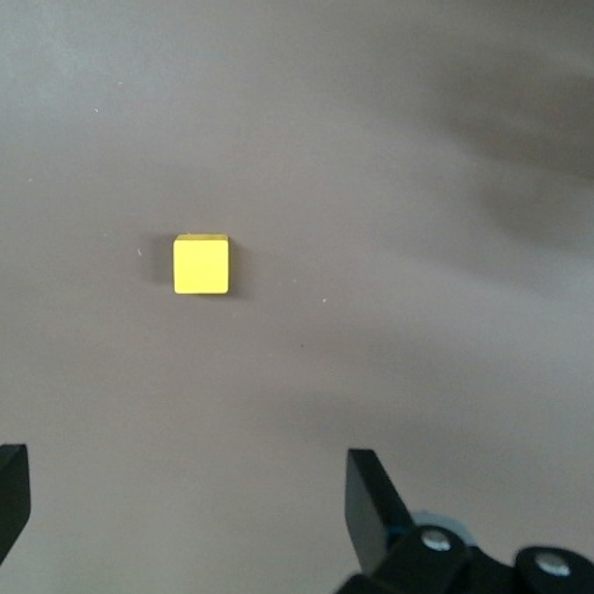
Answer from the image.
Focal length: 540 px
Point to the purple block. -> I don't see the purple block anywhere in the frame.
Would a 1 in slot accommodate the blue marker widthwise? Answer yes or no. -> I can't spot any blue marker.
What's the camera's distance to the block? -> around 19.5 in
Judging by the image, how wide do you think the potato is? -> I can't answer that: there isn't a potato in the photo.
